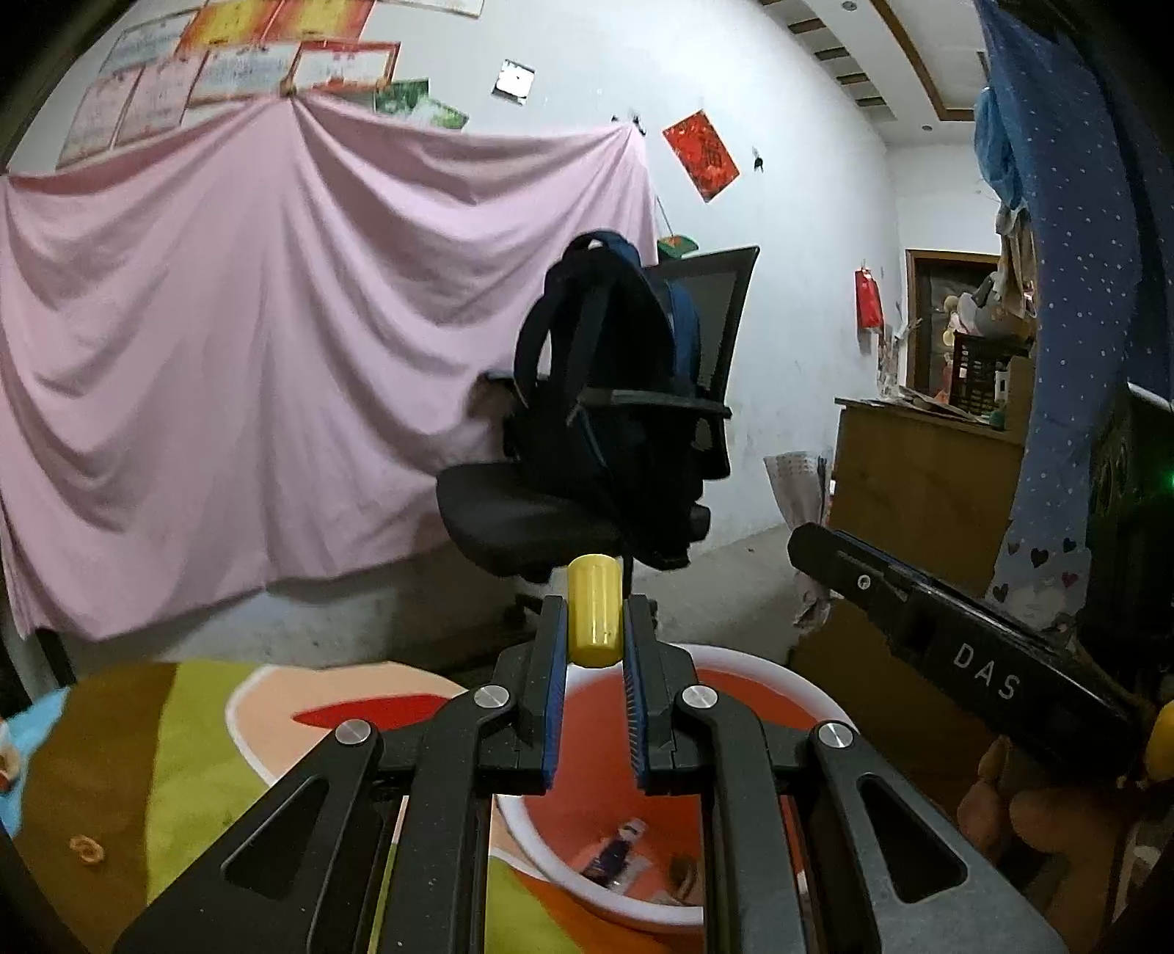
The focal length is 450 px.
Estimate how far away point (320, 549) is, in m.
0.882
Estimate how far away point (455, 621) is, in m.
1.171
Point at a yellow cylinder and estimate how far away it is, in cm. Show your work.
Pixel: (595, 618)
Edges: (568, 611), (622, 611)
Apparent span = 622 - 568 = 54 px
Real span ≈ 1.4 cm
Distance from the camera = focal length × real span / apparent span = 450 × 1.4 / 54 = 11.7 cm
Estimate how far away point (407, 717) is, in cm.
25.6
